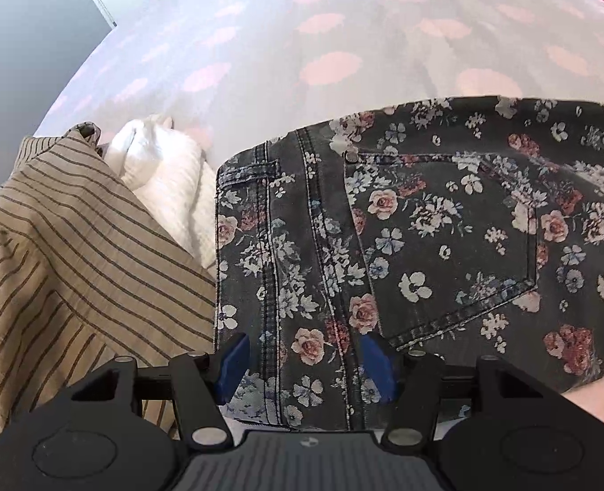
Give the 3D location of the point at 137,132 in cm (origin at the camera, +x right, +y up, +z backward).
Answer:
(-15.2, 10.5, -26.9)

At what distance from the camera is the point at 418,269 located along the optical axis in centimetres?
16.8

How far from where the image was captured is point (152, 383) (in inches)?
3.27

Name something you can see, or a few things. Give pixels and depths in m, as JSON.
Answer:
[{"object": "striped shirt", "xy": [52, 274], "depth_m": 0.173}, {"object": "spotted bed cover", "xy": [328, 64], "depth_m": 0.324}]

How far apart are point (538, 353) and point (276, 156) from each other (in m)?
0.193

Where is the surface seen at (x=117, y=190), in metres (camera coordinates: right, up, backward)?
(-0.141, 0.043, -0.224)

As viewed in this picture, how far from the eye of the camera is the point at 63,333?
0.540ft

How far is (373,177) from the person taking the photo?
0.203 metres

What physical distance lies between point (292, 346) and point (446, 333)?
78mm

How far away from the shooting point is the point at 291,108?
300mm

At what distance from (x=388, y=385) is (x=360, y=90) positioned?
0.907 ft

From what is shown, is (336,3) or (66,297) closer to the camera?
(66,297)

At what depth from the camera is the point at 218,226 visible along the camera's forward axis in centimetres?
20.1

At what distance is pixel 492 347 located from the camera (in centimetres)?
14.1

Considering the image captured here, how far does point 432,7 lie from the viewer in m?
0.377

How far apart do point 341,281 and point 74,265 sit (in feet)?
0.578

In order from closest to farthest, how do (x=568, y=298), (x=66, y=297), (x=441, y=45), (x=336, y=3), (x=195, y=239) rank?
(x=568, y=298) → (x=66, y=297) → (x=195, y=239) → (x=441, y=45) → (x=336, y=3)

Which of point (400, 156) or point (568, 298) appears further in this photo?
point (400, 156)
